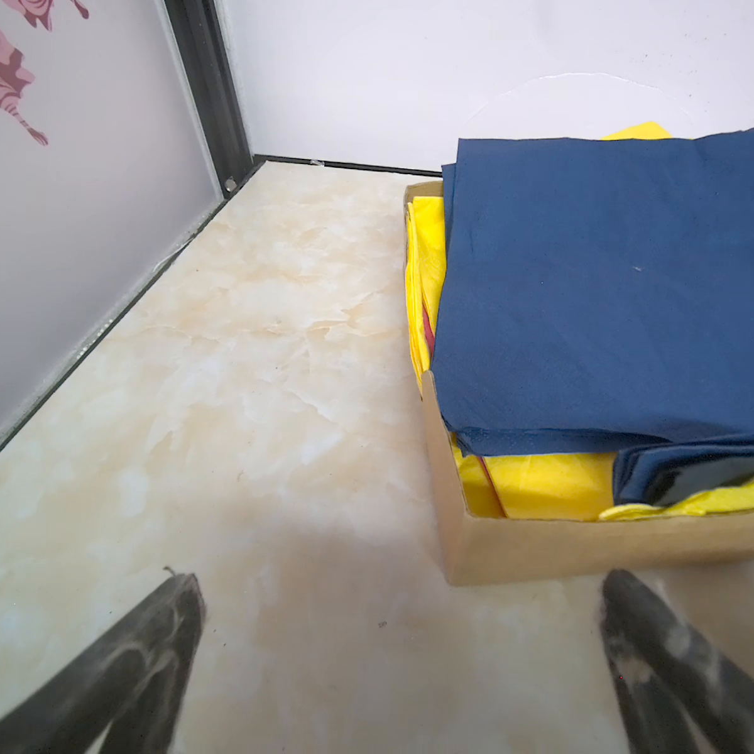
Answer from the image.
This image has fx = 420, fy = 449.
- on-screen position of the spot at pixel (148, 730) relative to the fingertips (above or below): below
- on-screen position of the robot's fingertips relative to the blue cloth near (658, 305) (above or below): below
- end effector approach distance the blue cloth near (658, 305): 0.136 m
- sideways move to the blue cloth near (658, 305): 0.134 m to the right
